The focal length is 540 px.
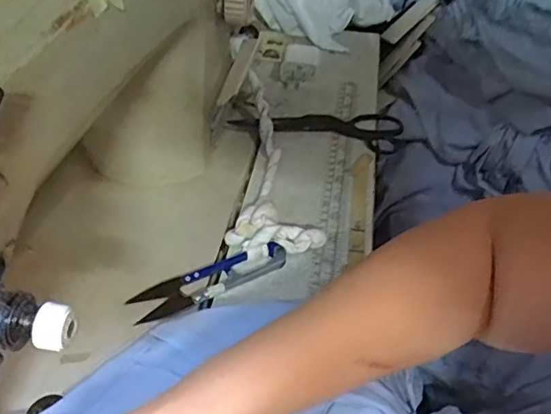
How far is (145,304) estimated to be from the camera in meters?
0.383

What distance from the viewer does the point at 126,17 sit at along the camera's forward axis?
0.302 m

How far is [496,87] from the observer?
0.587m

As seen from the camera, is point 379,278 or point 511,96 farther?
point 511,96

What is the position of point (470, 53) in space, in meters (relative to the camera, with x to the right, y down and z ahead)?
(0.232, -0.182, 0.643)

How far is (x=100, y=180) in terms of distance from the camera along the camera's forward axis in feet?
1.578

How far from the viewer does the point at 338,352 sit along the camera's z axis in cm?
28.2

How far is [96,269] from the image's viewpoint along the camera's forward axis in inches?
15.93

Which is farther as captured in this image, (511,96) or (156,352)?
(511,96)

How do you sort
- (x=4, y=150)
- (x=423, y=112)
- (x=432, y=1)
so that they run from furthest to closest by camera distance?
(x=432, y=1) > (x=423, y=112) > (x=4, y=150)

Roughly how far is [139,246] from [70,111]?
0.188 meters

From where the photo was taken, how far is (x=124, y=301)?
38.4 centimetres

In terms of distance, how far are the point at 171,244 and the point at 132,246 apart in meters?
0.030

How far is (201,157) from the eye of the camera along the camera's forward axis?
494 millimetres

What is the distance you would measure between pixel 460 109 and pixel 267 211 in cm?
32.9

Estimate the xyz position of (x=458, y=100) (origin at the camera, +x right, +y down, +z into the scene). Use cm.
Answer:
(21.5, -12.5, 63.6)

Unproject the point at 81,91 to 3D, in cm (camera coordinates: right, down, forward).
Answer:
(-9.4, -5.6, 26.5)

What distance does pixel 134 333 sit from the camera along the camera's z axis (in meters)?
0.368

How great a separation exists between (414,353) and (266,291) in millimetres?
127

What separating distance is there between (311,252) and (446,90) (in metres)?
0.347

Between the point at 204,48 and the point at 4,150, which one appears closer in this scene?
the point at 4,150

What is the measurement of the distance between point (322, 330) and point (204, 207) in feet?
0.706

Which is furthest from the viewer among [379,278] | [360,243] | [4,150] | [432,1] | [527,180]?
[432,1]
